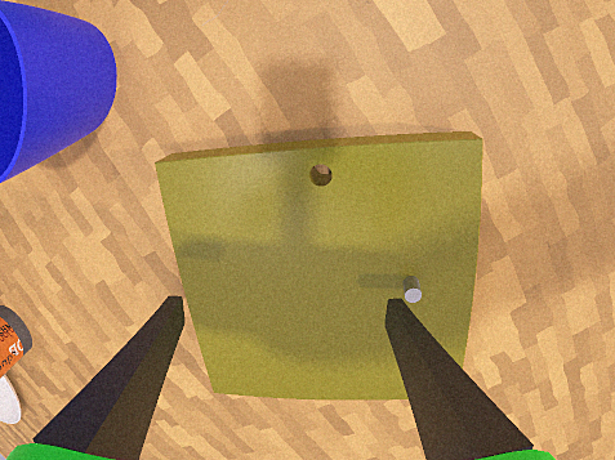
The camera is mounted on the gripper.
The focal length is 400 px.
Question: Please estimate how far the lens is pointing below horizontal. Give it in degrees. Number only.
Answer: 65

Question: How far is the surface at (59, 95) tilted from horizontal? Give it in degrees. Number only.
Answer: 85

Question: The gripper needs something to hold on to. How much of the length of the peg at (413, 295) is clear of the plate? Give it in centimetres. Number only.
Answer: 1.3

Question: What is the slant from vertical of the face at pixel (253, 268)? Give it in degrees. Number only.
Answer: 90

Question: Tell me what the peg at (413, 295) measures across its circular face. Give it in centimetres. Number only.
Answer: 0.9

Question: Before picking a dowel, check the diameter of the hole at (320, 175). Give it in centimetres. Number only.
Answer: 1.1

